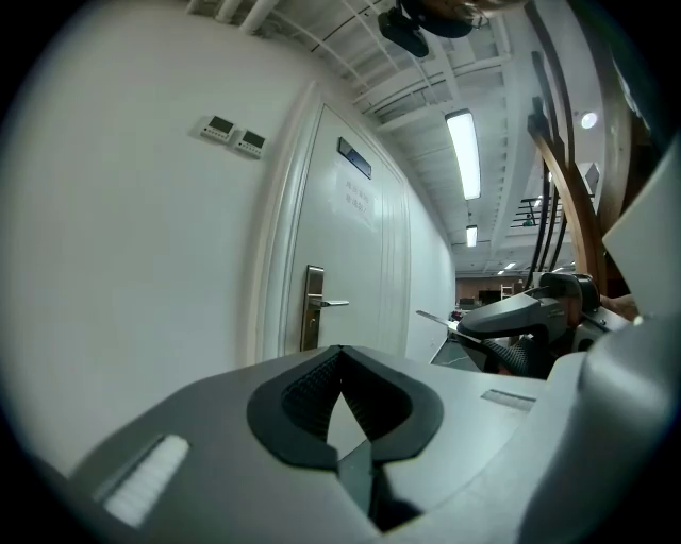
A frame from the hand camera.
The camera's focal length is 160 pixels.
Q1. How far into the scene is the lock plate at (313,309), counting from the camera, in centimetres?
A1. Looking through the camera, the lock plate at (313,309) is about 53.9 centimetres away.

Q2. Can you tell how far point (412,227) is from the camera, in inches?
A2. Seen from the camera, point (412,227) lies at a depth of 51.5 inches.

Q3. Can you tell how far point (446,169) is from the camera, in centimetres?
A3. Relative to the camera, point (446,169) sits at a depth of 142.9 centimetres.

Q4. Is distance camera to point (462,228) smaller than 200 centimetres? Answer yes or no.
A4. No.

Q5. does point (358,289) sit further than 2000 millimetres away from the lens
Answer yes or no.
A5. No.

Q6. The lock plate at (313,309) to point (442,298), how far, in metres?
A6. Straight-line distance, the lock plate at (313,309) to point (442,298): 2.491 metres.

